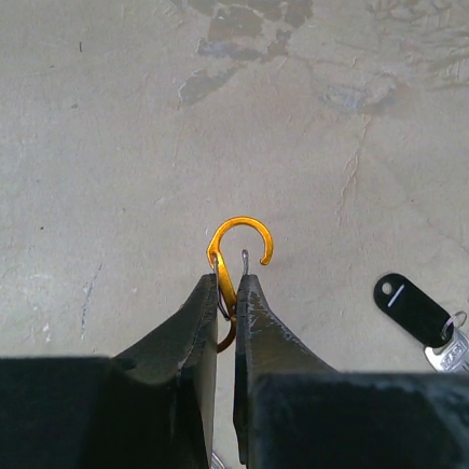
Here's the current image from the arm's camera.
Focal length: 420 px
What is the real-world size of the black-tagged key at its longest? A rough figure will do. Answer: I'd put the black-tagged key at 2 inches.
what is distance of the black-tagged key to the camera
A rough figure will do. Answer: That's 9 inches.
